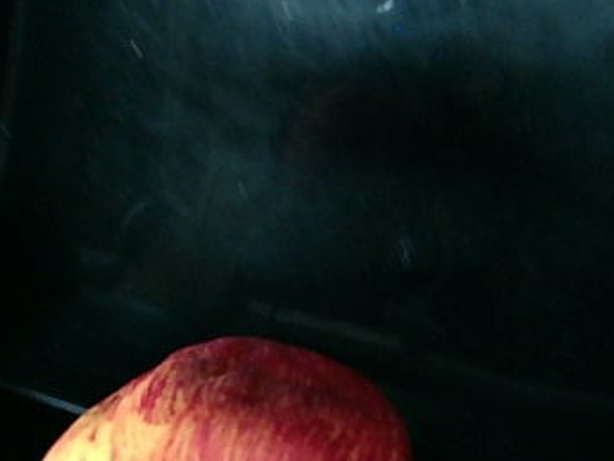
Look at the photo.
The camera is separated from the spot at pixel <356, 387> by 12.4 centimetres.
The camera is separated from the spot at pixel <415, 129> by 22.0 centimetres.
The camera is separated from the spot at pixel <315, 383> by 11.9 centimetres.
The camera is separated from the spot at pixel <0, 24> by 22.2 centimetres.
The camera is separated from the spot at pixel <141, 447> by 10.2 centimetres.
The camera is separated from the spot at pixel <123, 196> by 24.4 centimetres.
